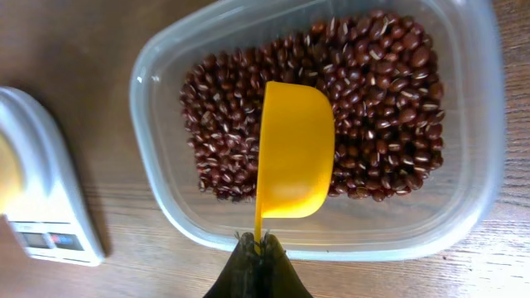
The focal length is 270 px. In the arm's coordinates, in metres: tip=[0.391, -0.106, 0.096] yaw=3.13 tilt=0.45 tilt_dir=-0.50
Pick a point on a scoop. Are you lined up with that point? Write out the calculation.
Scoop: pixel (296, 139)
Spot straight below the gripper: (278, 225)
Error right in the image ≈ 0.006 m
Error up in the image ≈ 0.036 m
Image right, in the arm's axes = (cos(yaw), sin(yaw)) = (cos(3.13), sin(3.13)) = (-1.000, 0.012)
Image up, in the arm's axes = (-sin(yaw), cos(yaw)) = (-0.012, -1.000)
Move = error right * image right + error up * image up = 0.006 * (-1.000, 0.012) + 0.036 * (-0.012, -1.000) = (-0.006, -0.036) m
New position = tip + move = (0.391, -0.106) + (-0.006, -0.036) = (0.385, -0.142) m
Length of the move = sqrt((-0.006)^2 + (-0.036)^2) = 0.036 m
Lined up (within 0.02 m)? 0.036 >= 0.02, so no
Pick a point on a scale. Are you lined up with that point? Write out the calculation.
Scale: pixel (45, 210)
Spot straight below the gripper: (278, 225)
Error right in the image ≈ -0.318 m
Error up in the image ≈ -0.087 m (as if seen from straight overhead; perspective puts the point's pixel above the landing spot)
Image right, in the arm's axes = (cos(yaw), sin(yaw)) = (cos(3.13), sin(3.13)) = (-1.000, 0.012)
Image up, in the arm's axes = (-sin(yaw), cos(yaw)) = (-0.012, -1.000)
Move = error right * image right + error up * image up = -0.318 * (-1.000, 0.012) + (-0.087) * (-0.012, -1.000) = (0.319, 0.083) m
New position = tip + move = (0.391, -0.106) + (0.319, 0.083) = (0.710, -0.023) m
Length of the move = sqrt(0.319^2 + 0.083^2) = 0.330 m
Lined up (within 0.02 m)? 0.330 >= 0.02, so no
